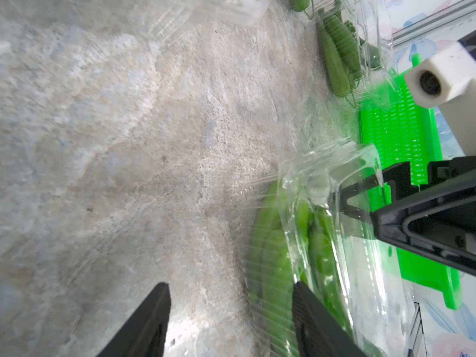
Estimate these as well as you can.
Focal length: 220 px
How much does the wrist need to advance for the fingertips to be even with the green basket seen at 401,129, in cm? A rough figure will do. Approx. 27 cm
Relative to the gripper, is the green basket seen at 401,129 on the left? No
